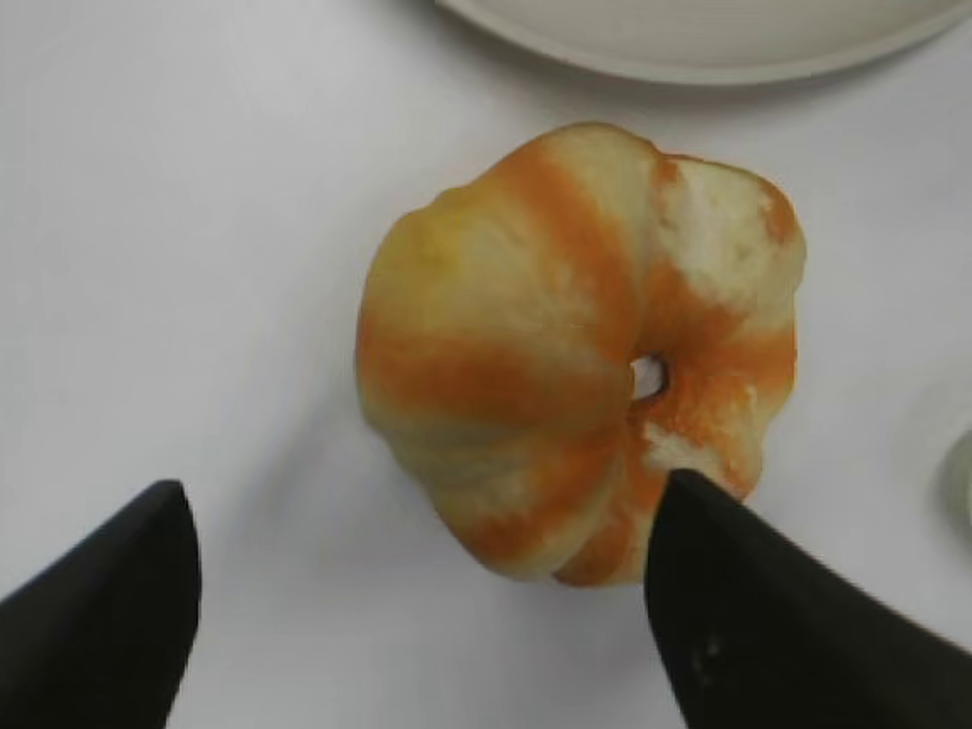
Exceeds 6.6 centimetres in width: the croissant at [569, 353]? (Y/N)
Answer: Y
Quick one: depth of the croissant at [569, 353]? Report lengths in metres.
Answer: 0.132 metres
